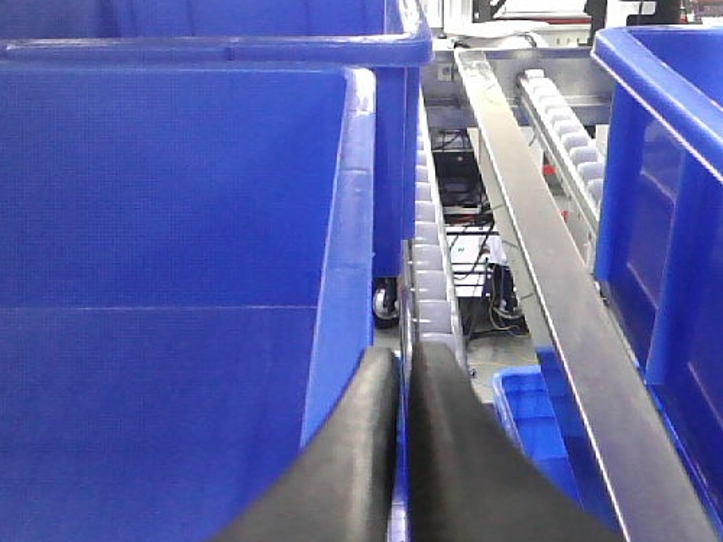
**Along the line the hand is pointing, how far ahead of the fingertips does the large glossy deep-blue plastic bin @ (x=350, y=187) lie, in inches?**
6.4

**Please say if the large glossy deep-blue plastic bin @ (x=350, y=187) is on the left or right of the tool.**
left

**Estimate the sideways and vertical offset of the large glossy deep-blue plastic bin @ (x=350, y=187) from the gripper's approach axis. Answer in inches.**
left: 0.8; down: 0.8

